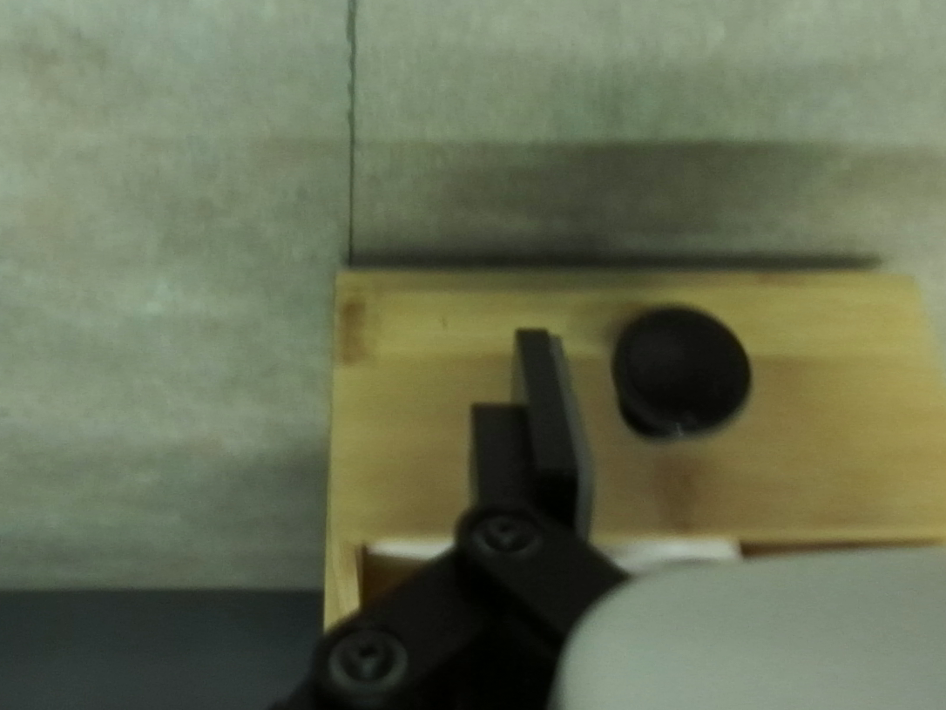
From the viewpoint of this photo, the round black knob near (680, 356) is 21.4cm away.
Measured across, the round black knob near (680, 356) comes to 3.1cm.
